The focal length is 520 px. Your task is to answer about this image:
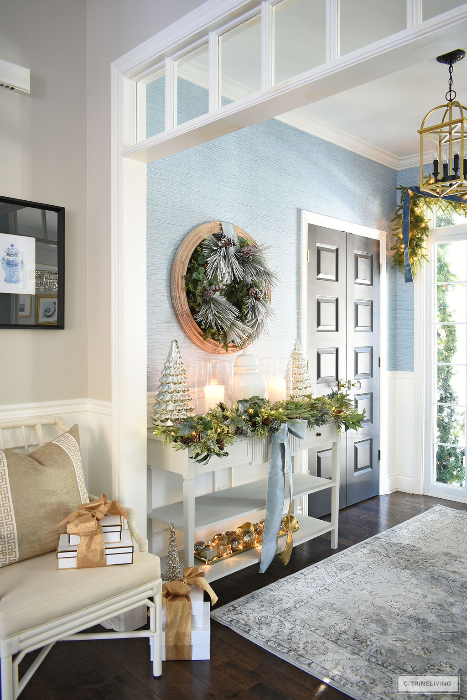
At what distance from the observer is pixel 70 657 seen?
2.09 m

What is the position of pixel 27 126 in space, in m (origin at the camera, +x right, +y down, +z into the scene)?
(-0.91, -0.99, 2.30)

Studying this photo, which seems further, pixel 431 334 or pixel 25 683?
pixel 431 334

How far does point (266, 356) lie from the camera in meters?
3.49

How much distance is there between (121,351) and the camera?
2.33 m

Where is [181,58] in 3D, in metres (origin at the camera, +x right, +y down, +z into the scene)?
(-0.20, -1.14, 2.03)

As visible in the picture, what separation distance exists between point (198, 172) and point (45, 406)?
1.58 metres

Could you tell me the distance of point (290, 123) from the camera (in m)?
3.63

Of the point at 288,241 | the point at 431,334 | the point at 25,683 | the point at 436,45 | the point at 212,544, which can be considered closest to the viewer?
the point at 436,45

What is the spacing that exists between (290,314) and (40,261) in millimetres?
1869

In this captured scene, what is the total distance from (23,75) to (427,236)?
3444mm

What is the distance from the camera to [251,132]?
11.0ft

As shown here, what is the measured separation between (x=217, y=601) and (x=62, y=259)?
1786mm

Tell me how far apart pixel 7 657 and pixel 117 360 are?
3.90 feet

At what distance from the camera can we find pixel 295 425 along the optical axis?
9.15 ft

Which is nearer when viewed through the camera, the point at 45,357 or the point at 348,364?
the point at 45,357

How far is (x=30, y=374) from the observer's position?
2.33 metres

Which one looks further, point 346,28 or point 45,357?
point 45,357

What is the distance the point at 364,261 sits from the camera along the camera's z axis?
4.38 meters

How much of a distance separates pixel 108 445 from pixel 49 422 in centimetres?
28

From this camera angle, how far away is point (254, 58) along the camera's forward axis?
1744 mm

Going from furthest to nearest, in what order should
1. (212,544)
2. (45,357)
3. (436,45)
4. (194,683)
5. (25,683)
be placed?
(212,544) > (45,357) > (194,683) > (25,683) > (436,45)

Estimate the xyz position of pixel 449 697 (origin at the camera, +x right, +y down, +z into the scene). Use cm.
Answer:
(77, 125, 187)
